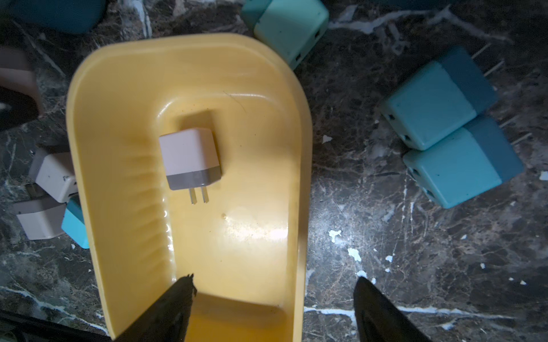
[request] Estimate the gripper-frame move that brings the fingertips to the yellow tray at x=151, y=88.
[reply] It's 9.6 centimetres to the left, 7.7 centimetres up and 9.9 centimetres forward in the gripper's frame.
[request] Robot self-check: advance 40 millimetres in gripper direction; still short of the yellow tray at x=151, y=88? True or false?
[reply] True
